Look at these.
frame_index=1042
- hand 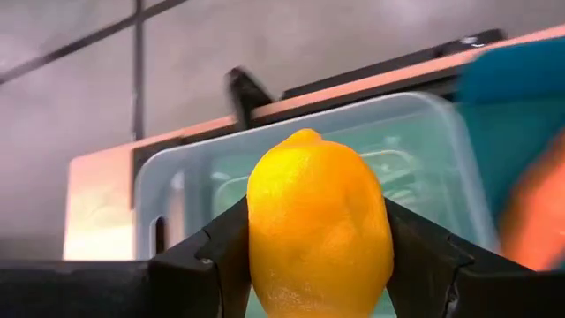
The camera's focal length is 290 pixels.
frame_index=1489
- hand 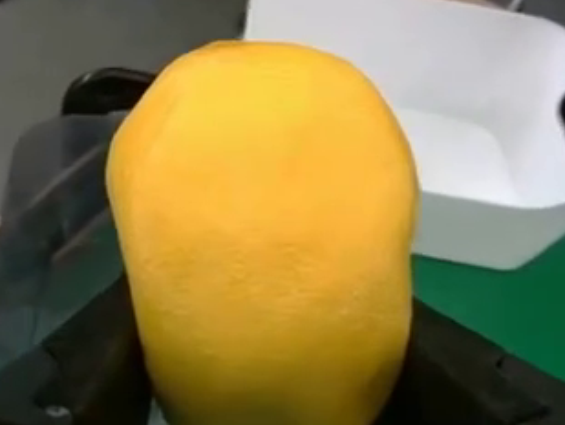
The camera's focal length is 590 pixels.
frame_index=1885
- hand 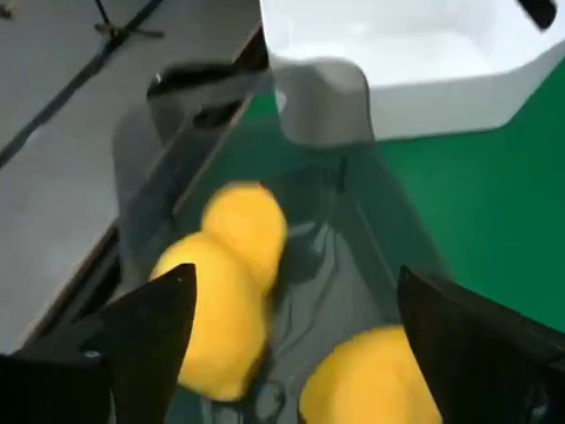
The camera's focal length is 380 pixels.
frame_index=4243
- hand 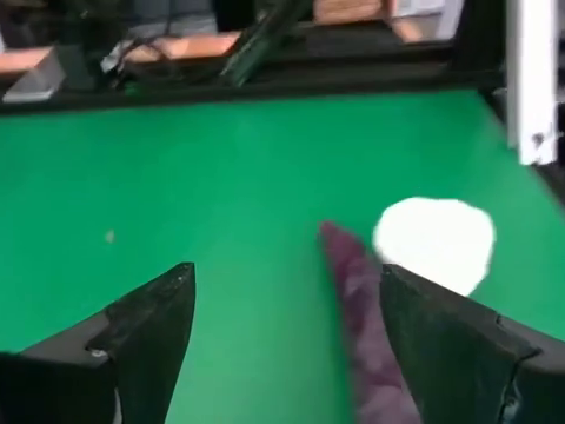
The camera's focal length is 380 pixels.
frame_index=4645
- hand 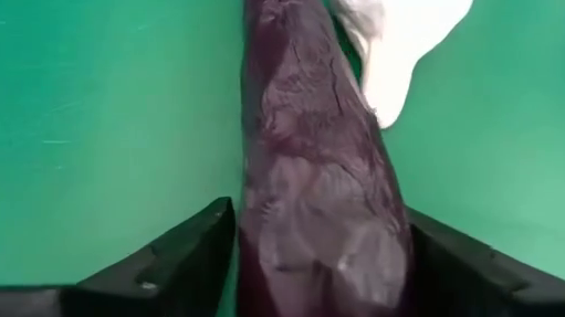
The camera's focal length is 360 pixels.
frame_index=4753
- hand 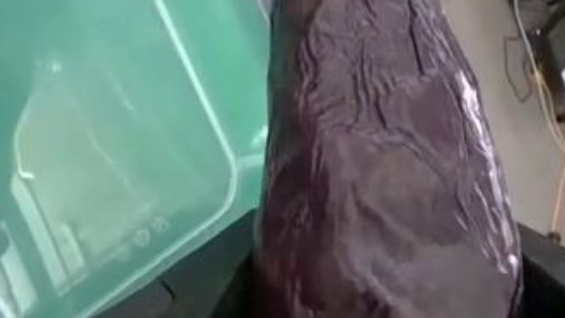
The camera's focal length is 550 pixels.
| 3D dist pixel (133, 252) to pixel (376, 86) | 7.1 inches |
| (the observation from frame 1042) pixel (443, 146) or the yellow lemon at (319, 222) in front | The yellow lemon at (319, 222) |
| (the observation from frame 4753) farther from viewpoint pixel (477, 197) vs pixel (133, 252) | Pixel (133, 252) |
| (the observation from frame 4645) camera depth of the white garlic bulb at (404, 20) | 4.6 inches |
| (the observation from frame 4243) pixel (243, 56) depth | 13.2 inches |
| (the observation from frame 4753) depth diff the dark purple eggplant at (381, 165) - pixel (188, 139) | -7.3 inches |
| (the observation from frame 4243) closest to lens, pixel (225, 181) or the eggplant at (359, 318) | The eggplant at (359, 318) |
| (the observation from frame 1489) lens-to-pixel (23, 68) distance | 64.5 inches |
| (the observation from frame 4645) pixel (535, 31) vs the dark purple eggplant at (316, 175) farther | Pixel (535, 31) |
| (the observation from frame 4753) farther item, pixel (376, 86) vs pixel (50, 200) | Pixel (50, 200) |
